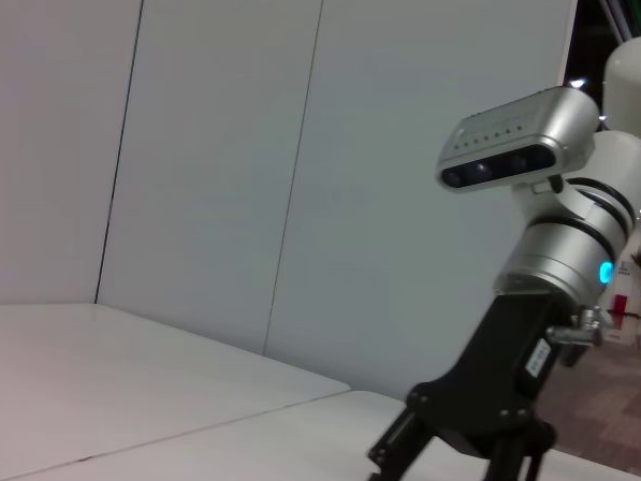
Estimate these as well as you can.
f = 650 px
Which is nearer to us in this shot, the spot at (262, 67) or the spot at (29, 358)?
The spot at (29, 358).
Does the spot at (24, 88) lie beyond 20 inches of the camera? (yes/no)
Yes.
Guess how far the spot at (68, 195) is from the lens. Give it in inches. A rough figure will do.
47 inches.
